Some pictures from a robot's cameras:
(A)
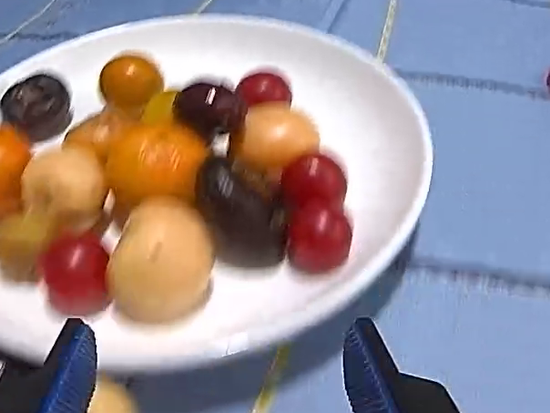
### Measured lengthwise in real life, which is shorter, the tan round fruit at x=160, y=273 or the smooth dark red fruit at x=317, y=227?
the smooth dark red fruit

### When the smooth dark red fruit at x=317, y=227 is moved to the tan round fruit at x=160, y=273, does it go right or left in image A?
left

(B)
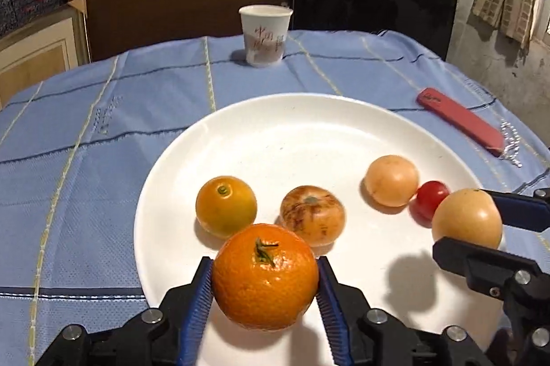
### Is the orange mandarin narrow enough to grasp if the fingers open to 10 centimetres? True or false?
true

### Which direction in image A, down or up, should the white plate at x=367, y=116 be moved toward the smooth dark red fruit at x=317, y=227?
down

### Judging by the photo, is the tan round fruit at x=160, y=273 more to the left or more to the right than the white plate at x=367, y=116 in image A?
left

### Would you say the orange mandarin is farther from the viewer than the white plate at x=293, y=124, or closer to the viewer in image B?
closer

